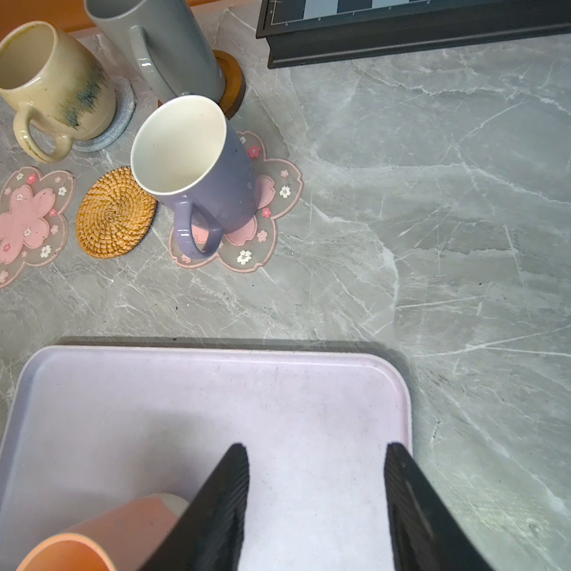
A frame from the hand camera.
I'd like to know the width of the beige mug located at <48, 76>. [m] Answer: 0.096
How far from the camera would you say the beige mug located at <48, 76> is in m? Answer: 0.321
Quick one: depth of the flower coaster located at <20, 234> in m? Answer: 0.395
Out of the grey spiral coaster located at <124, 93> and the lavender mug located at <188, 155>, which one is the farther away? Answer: grey spiral coaster
